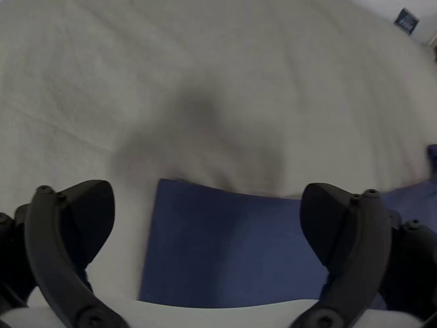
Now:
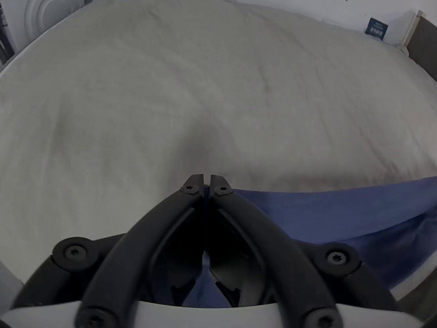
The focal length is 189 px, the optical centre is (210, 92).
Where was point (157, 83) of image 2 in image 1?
[101, 80]
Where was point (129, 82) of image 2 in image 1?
[60, 77]
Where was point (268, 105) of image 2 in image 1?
[302, 141]
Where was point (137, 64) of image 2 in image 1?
[82, 42]
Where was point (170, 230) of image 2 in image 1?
on the gripper
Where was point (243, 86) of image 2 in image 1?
[260, 95]
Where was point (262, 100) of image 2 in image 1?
[292, 130]
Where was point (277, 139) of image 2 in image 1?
hidden
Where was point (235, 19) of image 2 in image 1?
out of view
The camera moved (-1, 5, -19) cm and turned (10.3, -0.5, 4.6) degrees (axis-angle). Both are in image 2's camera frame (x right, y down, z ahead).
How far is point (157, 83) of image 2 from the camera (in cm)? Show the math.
Same point in image 1: (101, 80)
Lens distortion: too large to triangulate
Depth by eye ≈ 37.6 cm
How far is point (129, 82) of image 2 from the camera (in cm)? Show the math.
Same point in image 1: (60, 77)
Lens distortion: too large to triangulate
Depth by eye ≈ 37.1 cm
